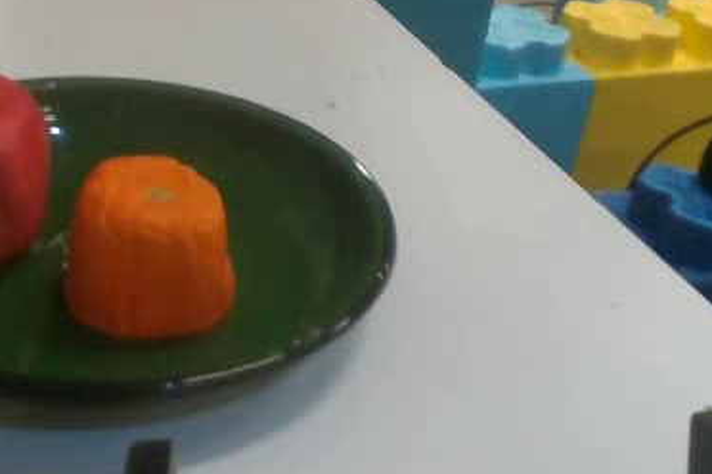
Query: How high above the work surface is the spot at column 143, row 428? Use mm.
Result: 0mm.
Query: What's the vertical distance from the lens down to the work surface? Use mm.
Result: 252mm.
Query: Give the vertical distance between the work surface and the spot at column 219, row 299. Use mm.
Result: 18mm.
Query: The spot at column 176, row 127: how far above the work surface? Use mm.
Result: 20mm.
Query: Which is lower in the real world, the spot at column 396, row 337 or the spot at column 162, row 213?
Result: The spot at column 396, row 337.
